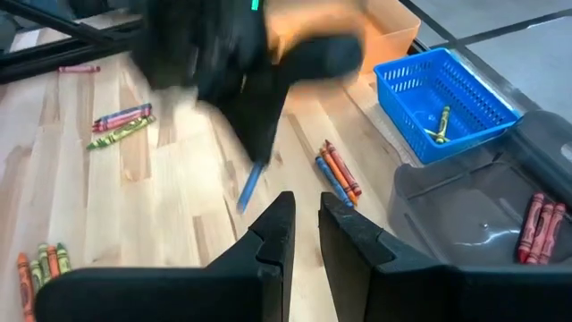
If this image is rotated 90 degrees clockwise, would the orange crayon at pixel (324, 153) end up below or above the gripper? below
If the image were rotated by two quarter turns, would the green crayon at pixel (144, 121) sit on the right or left? right
To wedge a folded napkin into the gap between the orange crayon at pixel (324, 153) and the green crayon at pixel (144, 121), which side of the orange crayon at pixel (324, 153) should it go against, from the camera's view: right or left? left
When the blue bin at pixel (425, 81) is dragged toward the photo's centre, which side of it trails, left or right? right
